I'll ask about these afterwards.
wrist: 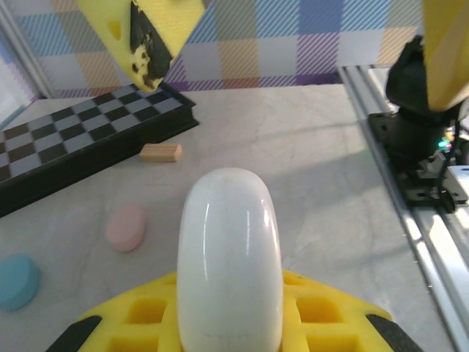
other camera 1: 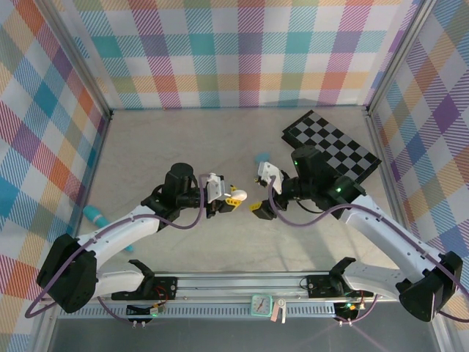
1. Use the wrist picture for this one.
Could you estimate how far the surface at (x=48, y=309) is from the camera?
298 millimetres
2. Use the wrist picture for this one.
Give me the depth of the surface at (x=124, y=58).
84 millimetres
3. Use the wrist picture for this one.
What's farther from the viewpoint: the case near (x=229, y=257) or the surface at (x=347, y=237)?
The surface at (x=347, y=237)
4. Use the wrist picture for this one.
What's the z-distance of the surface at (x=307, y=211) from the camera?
357 millimetres
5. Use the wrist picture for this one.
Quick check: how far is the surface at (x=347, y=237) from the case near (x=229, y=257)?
305 millimetres
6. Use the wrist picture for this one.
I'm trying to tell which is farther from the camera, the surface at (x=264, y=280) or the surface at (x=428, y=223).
The surface at (x=428, y=223)
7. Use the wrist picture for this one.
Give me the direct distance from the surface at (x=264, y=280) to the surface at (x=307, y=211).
318 millimetres
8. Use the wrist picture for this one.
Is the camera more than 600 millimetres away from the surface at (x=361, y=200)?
No
